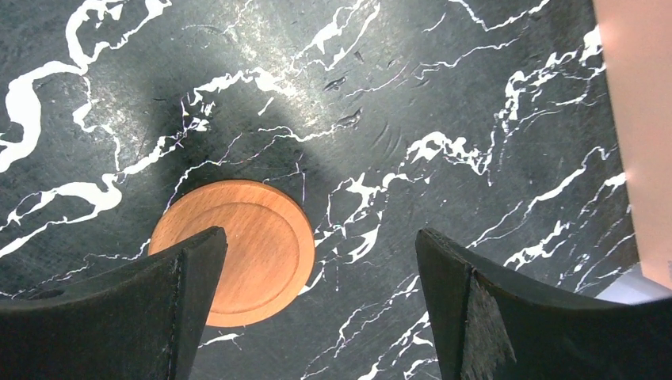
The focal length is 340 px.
Identify the one closer to the camera: pixel (394, 337) or pixel (437, 121).
pixel (437, 121)
How far off is pixel (70, 106) from whoever took this picture? Answer in cm.
15.1 centimeters
How much distance separates the camera from pixel (473, 104)? Answer in cm.
21.8 centimeters
Please tell me whether pixel (287, 162) or pixel (618, 66) is farther from the camera.
pixel (618, 66)
Tell me the distance between the camera and pixel (17, 142). Answer in cm.
14.9 centimeters
